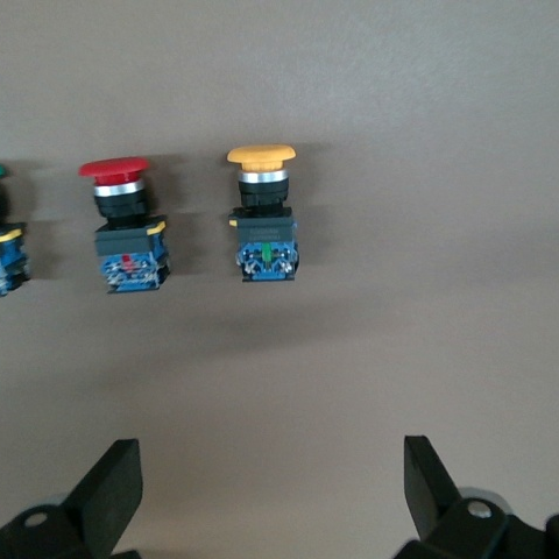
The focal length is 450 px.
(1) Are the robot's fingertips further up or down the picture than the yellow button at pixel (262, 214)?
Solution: down
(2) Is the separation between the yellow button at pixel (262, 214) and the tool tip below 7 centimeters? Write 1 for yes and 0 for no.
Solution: 0
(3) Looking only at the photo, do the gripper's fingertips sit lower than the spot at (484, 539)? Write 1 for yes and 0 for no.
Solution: 0
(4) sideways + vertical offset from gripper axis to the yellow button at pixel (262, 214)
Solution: left by 1.2 centimeters, then up by 8.7 centimeters
